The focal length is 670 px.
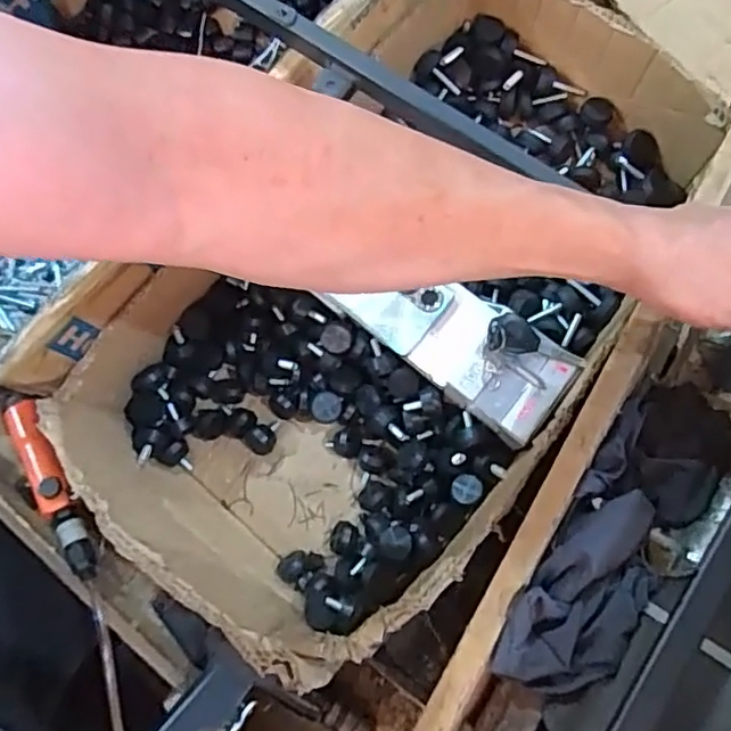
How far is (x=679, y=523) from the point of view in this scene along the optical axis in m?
0.451

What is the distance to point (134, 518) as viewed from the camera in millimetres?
547

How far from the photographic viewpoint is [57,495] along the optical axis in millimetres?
670

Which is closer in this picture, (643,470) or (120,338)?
(643,470)

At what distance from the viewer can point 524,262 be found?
37.0 centimetres

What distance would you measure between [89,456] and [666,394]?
1.478ft

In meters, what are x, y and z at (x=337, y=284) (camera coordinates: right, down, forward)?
(-0.014, -0.044, 0.354)

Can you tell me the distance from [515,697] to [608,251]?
31.2cm

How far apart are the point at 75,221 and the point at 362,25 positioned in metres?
0.396

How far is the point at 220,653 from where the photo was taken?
24.92 inches

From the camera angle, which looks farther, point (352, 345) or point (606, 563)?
point (352, 345)

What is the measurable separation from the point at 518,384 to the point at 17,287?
0.451m

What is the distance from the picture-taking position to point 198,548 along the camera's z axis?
58.0cm

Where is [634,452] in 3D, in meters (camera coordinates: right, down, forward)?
(0.188, 0.060, 0.460)

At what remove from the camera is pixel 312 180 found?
303 millimetres

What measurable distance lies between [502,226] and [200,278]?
0.340 m

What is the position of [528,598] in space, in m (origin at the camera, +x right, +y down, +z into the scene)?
(0.106, 0.147, 0.438)

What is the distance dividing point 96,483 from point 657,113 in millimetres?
580

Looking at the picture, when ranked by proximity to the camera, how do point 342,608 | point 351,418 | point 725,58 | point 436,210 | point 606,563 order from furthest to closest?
1. point 725,58
2. point 351,418
3. point 342,608
4. point 606,563
5. point 436,210

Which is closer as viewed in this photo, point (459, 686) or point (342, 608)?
point (459, 686)

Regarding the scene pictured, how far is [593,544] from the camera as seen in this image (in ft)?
1.438

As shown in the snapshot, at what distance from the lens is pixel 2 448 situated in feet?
2.420

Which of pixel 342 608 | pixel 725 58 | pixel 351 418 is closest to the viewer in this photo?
pixel 342 608
